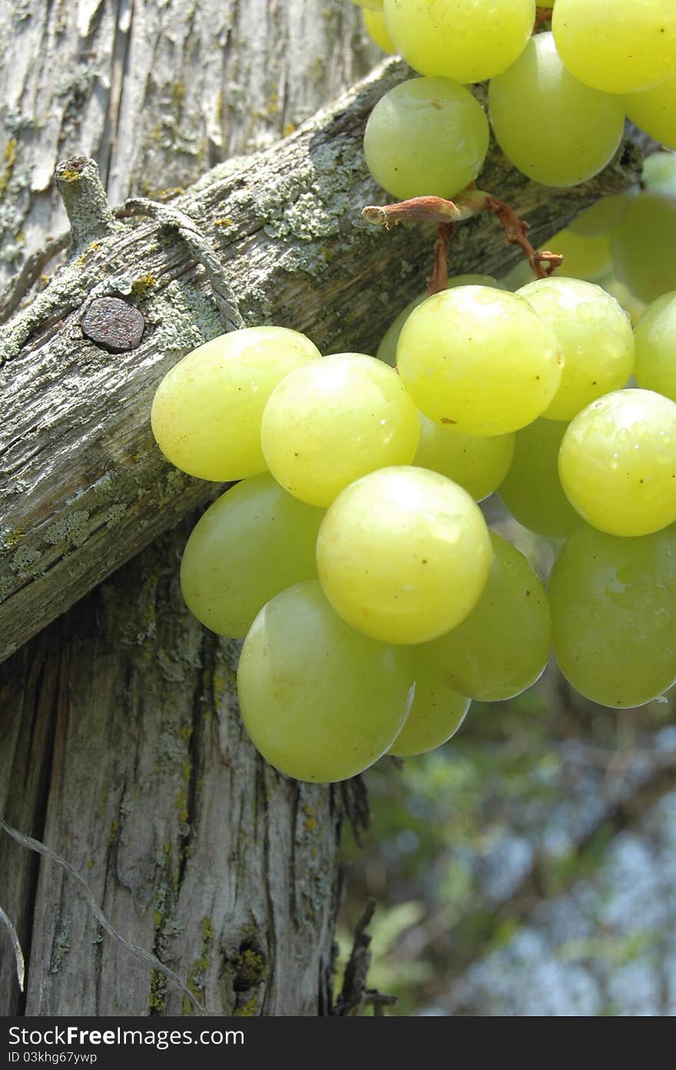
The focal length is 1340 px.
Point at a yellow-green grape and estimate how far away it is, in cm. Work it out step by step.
Location: (319, 689)
Opposite edges: (270, 601), (364, 768)
Apparent size = √((364 - 270)² + (768 - 601)²) = 192 px
Physical size ≈ 2.3 cm
Distance from the camera = focal length · physical size / apparent size = 1340 · 2.3 / 192 = 16.1 cm
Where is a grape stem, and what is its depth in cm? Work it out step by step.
Location: (452, 218)
Opposite edges: (366, 207), (561, 257)
Apparent size = √((561 - 366)² + (257 - 207)²) = 201 px
Physical size ≈ 2.7 cm
Distance from the camera = focal length · physical size / apparent size = 1340 · 2.7 / 201 = 18.0 cm
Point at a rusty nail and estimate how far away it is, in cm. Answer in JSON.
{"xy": [114, 324], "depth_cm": 18.8}
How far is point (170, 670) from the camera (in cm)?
21.4
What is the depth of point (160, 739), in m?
0.211
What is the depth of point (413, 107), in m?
0.186
